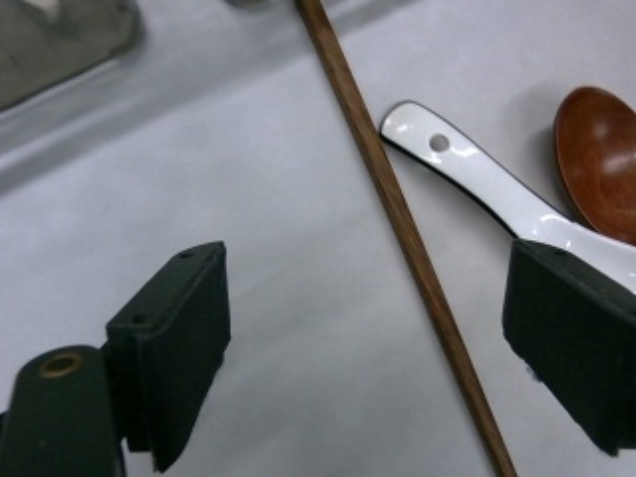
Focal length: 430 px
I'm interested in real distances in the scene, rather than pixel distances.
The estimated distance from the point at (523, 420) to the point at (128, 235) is 13.8 centimeters.
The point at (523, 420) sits 13.7 centimeters from the camera.
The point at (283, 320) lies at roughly 13.3 centimeters from the camera.
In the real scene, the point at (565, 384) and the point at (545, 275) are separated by 2.1 centimeters, point to point.
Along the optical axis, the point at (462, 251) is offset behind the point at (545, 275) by 6.1 centimeters.
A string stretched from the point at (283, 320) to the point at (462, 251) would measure 6.3 centimeters.
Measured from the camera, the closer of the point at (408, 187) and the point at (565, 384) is the point at (565, 384).
